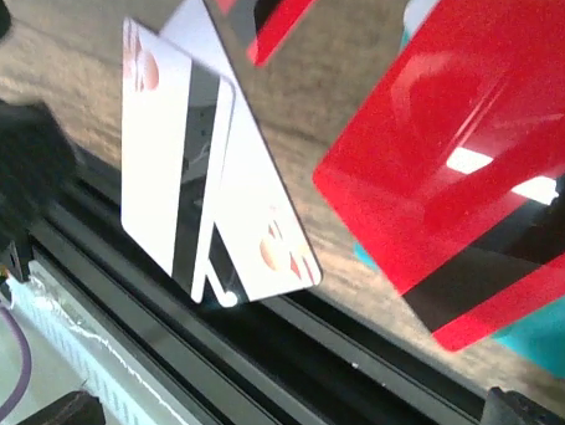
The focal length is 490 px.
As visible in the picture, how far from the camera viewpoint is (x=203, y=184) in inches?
6.20

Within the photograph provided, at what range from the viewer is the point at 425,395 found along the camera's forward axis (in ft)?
0.445

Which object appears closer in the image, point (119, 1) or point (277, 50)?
point (277, 50)

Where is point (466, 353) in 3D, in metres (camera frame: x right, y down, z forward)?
(0.041, 0.032, 0.106)

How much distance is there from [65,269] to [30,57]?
11.9 centimetres

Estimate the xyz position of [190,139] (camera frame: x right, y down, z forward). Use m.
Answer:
(-0.029, -0.023, 0.155)

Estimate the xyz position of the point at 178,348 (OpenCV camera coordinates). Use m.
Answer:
(-0.045, 0.058, 0.204)

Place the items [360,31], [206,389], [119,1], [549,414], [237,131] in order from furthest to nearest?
[206,389] > [119,1] > [237,131] > [360,31] > [549,414]

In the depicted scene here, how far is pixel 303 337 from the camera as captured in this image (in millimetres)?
159

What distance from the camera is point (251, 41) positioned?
12.3 cm

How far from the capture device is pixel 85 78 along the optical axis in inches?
7.54

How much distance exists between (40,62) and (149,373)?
0.150 meters

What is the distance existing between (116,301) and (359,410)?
0.138 meters

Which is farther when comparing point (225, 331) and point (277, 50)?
point (225, 331)

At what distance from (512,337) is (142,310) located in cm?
16.4

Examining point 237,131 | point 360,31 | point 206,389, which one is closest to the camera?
point 360,31

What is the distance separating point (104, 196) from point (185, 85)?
10.8 cm

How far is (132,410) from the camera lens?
10.37 inches

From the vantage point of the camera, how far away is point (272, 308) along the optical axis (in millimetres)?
157

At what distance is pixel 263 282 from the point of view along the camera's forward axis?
0.151 metres

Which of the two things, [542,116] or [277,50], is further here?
[277,50]

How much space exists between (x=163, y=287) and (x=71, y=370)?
17.7 cm

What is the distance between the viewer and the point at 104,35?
0.562 feet
